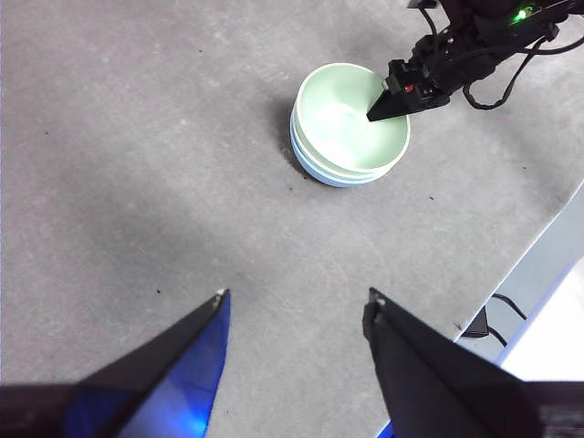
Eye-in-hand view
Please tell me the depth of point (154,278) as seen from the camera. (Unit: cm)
Approximately 43.9 cm.

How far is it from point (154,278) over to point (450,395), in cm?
Around 40.6 cm.

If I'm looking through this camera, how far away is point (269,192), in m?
Close to 0.503 m.

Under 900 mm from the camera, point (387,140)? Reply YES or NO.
YES.

